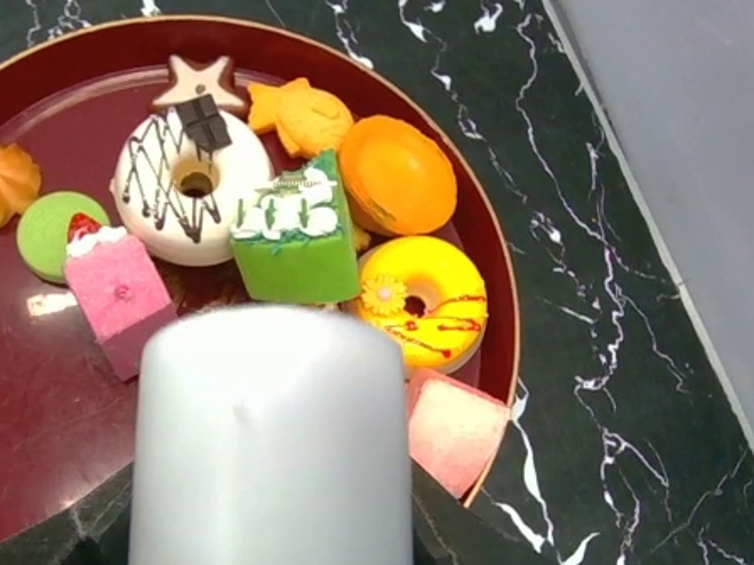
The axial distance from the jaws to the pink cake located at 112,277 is 5.4 inches.
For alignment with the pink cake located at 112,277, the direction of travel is left.
